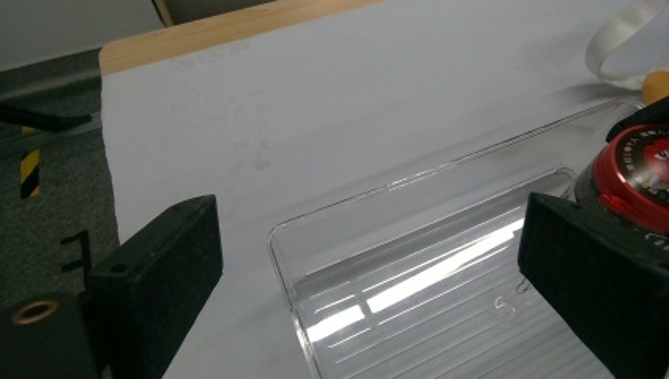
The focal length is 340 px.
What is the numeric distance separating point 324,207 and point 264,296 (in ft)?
0.260

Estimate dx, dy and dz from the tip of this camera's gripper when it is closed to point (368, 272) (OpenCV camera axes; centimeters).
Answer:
(1.4, 5.1, 12.7)

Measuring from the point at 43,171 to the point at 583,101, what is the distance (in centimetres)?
134.7

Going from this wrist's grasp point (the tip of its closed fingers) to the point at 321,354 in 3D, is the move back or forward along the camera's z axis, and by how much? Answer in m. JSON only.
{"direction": "forward", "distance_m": 0.099}

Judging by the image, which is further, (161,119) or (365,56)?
(365,56)

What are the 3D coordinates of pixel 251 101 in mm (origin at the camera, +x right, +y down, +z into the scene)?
(-82, -86, 336)

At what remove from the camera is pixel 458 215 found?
0.265 meters

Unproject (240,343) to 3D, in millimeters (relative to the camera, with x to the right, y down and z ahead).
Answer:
(-60, 98, 217)

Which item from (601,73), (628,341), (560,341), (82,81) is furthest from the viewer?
(82,81)

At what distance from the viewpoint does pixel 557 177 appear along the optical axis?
28.3 cm

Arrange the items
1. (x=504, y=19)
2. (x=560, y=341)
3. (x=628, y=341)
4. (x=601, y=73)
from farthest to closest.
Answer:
(x=504, y=19)
(x=601, y=73)
(x=560, y=341)
(x=628, y=341)

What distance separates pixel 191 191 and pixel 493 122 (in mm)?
276

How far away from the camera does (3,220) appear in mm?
958

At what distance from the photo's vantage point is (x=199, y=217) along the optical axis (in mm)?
81

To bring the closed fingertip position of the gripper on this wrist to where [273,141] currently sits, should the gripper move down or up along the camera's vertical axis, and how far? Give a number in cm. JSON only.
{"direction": "up", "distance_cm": 5.1}

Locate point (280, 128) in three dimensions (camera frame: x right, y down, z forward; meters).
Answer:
(-0.051, -0.056, 0.316)

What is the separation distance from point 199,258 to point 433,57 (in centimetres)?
36.0

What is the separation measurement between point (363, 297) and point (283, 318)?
0.181 ft

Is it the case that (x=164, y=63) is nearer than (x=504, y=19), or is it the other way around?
(x=164, y=63)

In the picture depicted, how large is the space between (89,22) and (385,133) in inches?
53.01

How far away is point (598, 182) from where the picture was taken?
0.651 feet

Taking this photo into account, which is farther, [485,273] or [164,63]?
[164,63]

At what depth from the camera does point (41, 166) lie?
1056 mm

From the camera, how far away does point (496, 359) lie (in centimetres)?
21.0

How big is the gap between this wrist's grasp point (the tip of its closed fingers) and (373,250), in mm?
143

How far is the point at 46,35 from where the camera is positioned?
1140 millimetres

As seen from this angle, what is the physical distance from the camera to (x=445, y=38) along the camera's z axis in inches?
15.36
